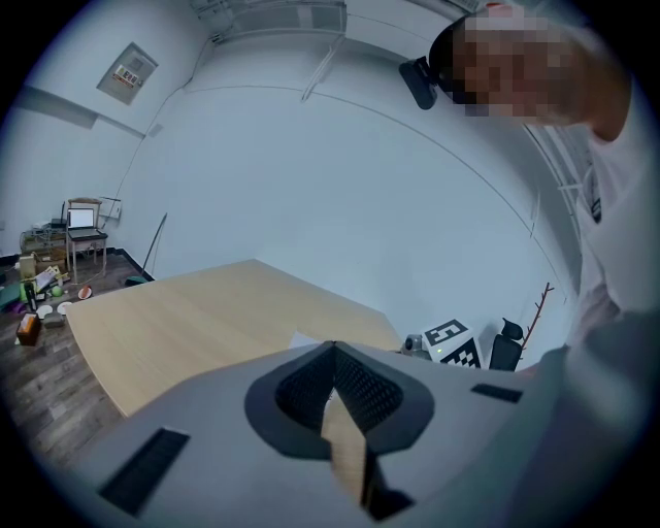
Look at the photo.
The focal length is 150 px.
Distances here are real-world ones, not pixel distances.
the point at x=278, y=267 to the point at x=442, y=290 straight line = 121.8 centimetres
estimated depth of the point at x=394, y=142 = 89.2 centimetres
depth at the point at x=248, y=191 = 95.7 centimetres
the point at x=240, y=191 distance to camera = 95.6 centimetres
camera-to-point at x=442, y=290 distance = 102.8 centimetres
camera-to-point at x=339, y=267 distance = 101.9 centimetres
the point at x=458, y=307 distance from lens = 104.6 centimetres
